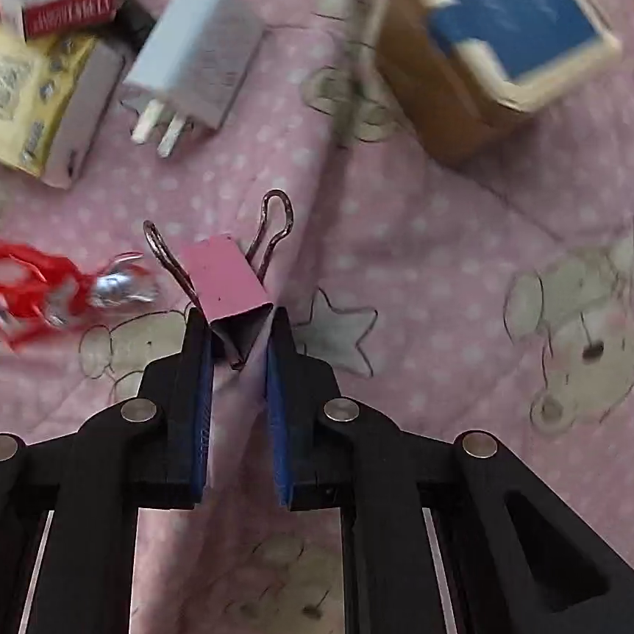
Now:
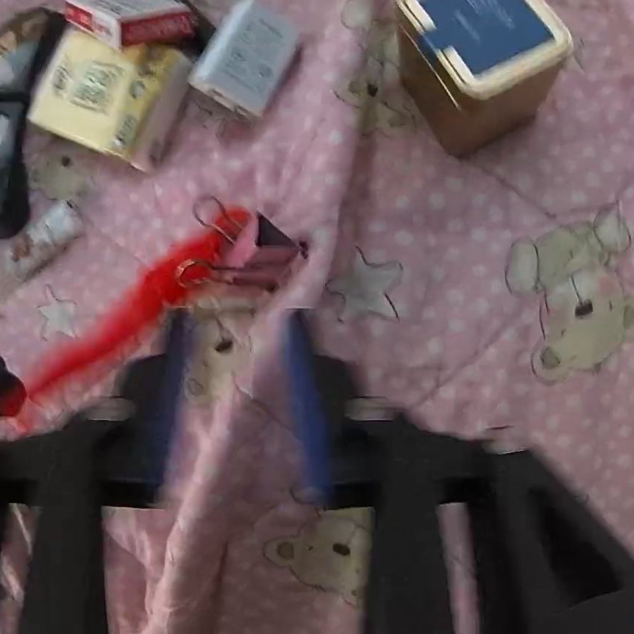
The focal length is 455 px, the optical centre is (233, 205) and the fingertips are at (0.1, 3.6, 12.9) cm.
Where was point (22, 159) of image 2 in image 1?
out of view
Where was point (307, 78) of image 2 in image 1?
[262, 78]
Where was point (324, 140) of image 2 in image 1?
[286, 155]
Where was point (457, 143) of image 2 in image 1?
[449, 152]
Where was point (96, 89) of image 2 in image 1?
[3, 91]
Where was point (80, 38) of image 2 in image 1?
out of view
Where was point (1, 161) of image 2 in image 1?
out of view
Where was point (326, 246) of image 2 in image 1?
[285, 285]
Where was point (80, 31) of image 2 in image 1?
out of view
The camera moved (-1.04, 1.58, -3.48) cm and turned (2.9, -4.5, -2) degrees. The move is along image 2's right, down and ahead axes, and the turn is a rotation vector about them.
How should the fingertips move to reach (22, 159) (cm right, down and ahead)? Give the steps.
Same point in image 1: out of view, so can't triangulate
Depth: about 22.1 cm
Right of the camera: about -11.1 cm
Down from the camera: about -2.4 cm
From the fingertips = (right, down, depth) - fingertips = (-11.1, -2.4, 22.1) - (0.1, 3.6, 12.9) = (-11.2, -6.0, 9.2) cm
Between the fingers? no
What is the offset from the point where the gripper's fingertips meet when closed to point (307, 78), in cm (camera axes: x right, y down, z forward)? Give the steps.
Same point in image 1: (262, 78)
Lens distortion: too large to triangulate
Depth: about 17.7 cm
Right of the camera: about 3.0 cm
Down from the camera: about -5.1 cm
From the fingertips = (right, down, depth) - fingertips = (3.0, -5.1, 17.7) - (0.1, 3.6, 12.9) = (2.9, -8.7, 4.8) cm
Between the fingers? no
